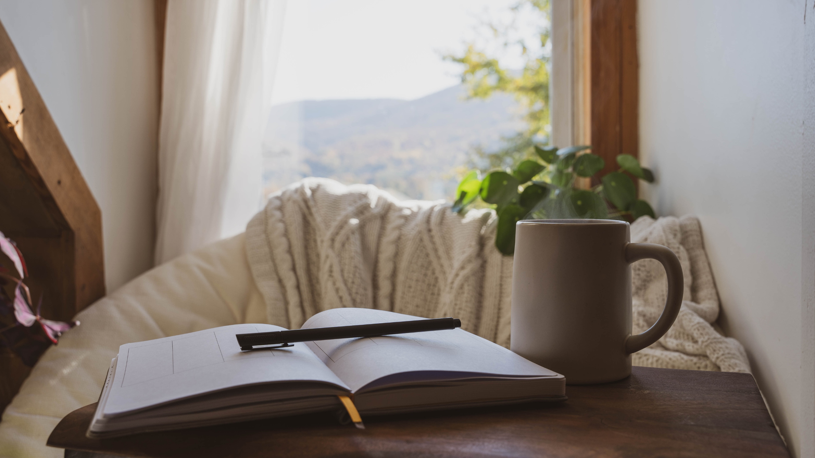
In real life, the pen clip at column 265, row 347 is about 3.3 cm long.
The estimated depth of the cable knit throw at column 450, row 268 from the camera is 86.4 cm.
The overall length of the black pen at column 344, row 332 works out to 14.3 cm.
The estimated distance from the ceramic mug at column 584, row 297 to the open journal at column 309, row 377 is 18.4 cm.
